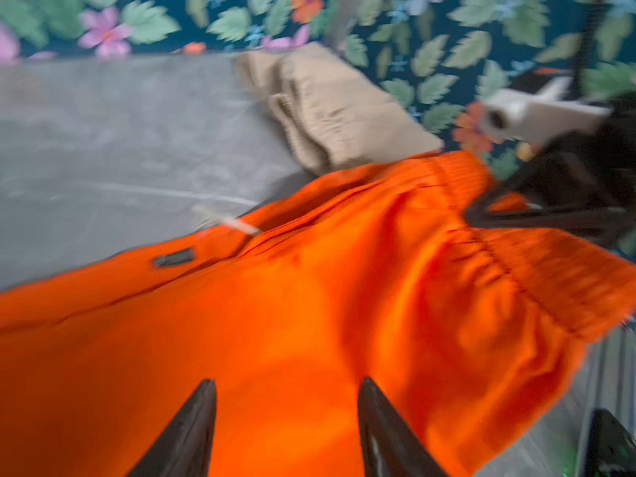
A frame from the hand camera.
- pixel (x=504, y=351) camera range: 186 millimetres.
- lens-to-pixel (x=72, y=137) distance: 257 millimetres.
- pixel (x=528, y=310) distance from lens: 191 millimetres.
- measured depth of pixel (x=279, y=42): 552 millimetres.
- which nearer pixel (x=175, y=30) or pixel (x=186, y=125): Pixel (x=186, y=125).
- depth to pixel (x=399, y=33): 574 millimetres.
